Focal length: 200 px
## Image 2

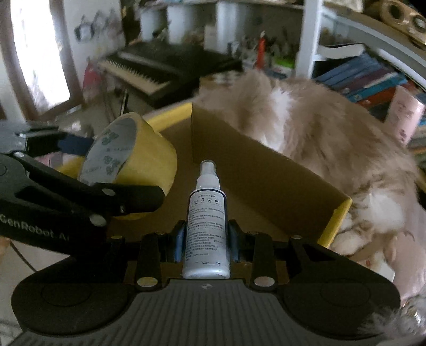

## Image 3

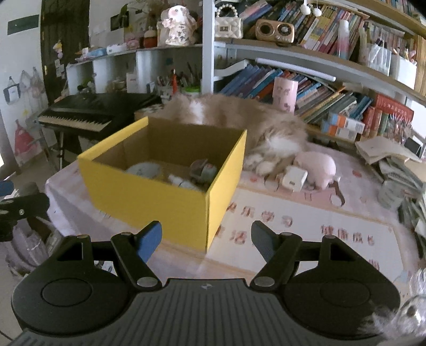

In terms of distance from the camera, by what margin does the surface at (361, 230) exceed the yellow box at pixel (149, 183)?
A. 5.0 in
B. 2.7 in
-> B
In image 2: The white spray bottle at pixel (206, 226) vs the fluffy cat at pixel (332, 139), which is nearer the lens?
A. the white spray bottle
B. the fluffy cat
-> A
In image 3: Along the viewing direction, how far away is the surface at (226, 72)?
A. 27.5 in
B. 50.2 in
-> A
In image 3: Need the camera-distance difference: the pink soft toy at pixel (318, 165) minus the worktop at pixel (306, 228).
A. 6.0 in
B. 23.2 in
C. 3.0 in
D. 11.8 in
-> C
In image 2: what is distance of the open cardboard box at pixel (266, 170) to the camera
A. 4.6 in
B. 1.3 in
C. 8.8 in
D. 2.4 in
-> C
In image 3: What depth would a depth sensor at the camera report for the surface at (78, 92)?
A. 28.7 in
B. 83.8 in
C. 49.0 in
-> C
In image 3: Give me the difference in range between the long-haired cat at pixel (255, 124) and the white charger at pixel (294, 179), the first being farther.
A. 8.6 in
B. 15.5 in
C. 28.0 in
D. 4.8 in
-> D
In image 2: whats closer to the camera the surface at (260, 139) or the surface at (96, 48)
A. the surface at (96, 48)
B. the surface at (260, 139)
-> B
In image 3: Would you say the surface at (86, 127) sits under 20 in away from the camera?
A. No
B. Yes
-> A
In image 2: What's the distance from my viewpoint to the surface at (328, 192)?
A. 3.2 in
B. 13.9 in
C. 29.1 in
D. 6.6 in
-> D
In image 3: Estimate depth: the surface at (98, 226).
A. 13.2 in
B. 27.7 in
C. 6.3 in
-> A
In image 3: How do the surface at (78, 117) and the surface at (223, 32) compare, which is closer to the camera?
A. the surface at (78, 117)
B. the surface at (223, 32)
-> B
